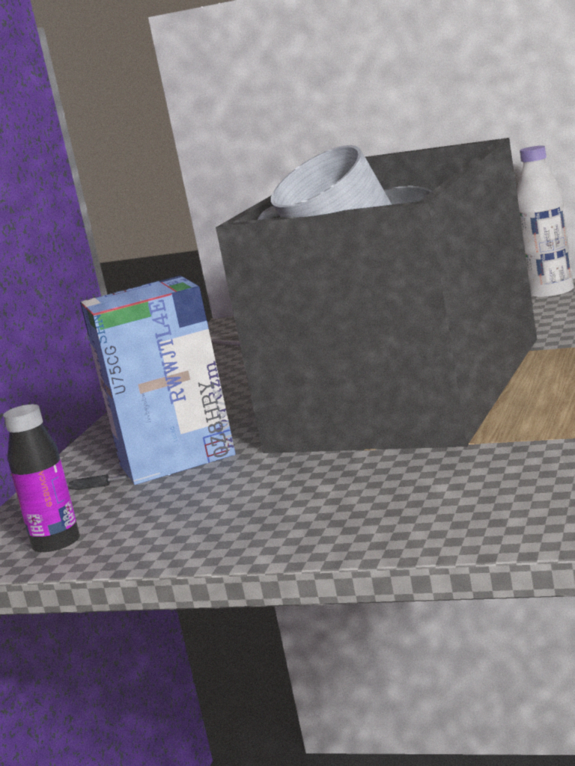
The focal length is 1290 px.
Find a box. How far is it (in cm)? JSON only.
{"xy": [159, 378], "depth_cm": 119.1}
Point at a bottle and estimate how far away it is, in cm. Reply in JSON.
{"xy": [40, 481], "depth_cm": 107.5}
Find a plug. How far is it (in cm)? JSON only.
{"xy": [93, 482], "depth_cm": 121.6}
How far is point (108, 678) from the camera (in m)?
1.738
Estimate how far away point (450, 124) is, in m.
1.619
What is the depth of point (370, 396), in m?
1.160
